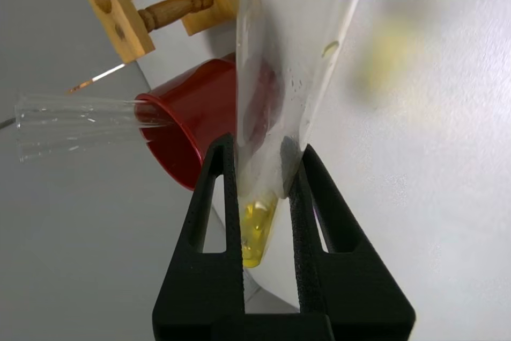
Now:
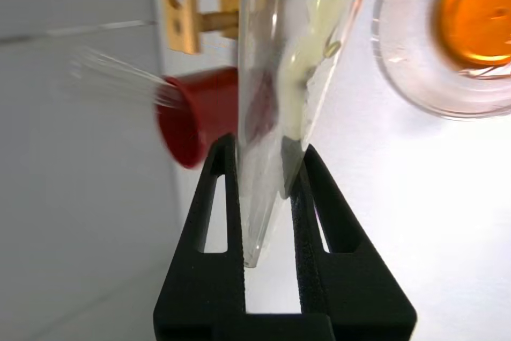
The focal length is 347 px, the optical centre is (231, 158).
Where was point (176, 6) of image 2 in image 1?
[109, 10]
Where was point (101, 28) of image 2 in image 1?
[83, 85]
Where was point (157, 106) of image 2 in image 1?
[149, 136]
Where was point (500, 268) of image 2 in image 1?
out of view
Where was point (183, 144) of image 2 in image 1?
[191, 168]
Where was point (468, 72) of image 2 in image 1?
out of view
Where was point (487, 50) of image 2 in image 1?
out of view
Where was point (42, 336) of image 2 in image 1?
out of view
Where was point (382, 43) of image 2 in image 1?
out of view
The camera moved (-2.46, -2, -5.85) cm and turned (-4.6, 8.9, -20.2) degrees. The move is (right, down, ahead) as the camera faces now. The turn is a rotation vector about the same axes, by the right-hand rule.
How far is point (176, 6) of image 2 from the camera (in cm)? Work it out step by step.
Same point in image 1: (109, 10)
Lens distortion: small
Without the rotation = (109, 10) rotated by (4.6, -8.9, 20.2) degrees = (111, -81)
Shift in y = -81 − 6 = -87 px
Pixels from centre = -81 − 158 = -239 px
Depth = (focal length × move down − pixels from centre × move ahead) ÷ shift = (347 × (-2) − (-239) × (-5.85)) ÷ (-87) = (-694 − 1398.15) ÷ (-87) = -2092.15 ÷ (-87) = 24.0 cm
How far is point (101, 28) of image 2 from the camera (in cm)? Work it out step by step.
Same point in image 1: (83, 85)
Lens distortion: small
Without the rotation = (83, 85) rotated by (4.6, -8.9, 20.2) degrees = (55, -13)
Shift in x = 55 − 101 = -46 px
Pixels from centre = 55 − 231 = -176 px
Depth = (focal length × move right − pixels from centre × move ahead) ÷ shift = (347 × (-2.46) − (-176) × (-5.85)) ÷ (-46) = (-853.62 − 1029.6) ÷ (-46) = -1883.22 ÷ (-46) = 40.9 cm
